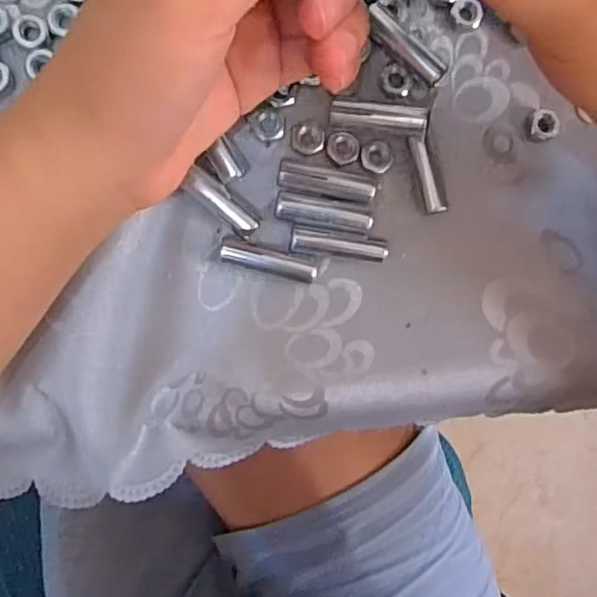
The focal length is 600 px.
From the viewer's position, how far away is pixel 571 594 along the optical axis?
3.573 feet

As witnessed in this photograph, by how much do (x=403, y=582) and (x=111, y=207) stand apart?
0.29 metres

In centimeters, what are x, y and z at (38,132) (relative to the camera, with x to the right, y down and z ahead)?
(-6.8, -4.3, 15.8)

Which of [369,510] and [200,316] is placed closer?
[200,316]

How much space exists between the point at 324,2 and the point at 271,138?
0.09 meters

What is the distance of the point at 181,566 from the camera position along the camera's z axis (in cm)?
40.0

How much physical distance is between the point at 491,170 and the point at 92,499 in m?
0.22

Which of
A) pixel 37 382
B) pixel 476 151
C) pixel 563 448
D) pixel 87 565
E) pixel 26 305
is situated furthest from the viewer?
pixel 563 448

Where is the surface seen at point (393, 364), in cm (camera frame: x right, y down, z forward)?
(4.0, 2.8, 25.3)

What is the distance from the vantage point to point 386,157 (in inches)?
9.86

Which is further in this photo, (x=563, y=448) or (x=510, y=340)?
(x=563, y=448)

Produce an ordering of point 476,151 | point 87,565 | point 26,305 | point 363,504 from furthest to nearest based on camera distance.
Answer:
point 87,565 > point 363,504 > point 476,151 > point 26,305

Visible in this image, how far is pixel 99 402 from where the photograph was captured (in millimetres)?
236

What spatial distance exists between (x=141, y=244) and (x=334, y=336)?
8.6 cm

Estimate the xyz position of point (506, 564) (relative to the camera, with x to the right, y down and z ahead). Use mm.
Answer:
(381, 486, 1101)

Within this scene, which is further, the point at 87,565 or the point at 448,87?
the point at 87,565

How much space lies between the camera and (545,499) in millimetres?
1063

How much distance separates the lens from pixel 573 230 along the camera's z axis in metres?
0.26

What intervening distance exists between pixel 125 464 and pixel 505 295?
174 millimetres

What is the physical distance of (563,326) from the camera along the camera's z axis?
0.857ft

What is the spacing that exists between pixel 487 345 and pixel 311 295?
0.08 meters

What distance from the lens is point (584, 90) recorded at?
0.560ft

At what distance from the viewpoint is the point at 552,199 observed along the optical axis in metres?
0.26
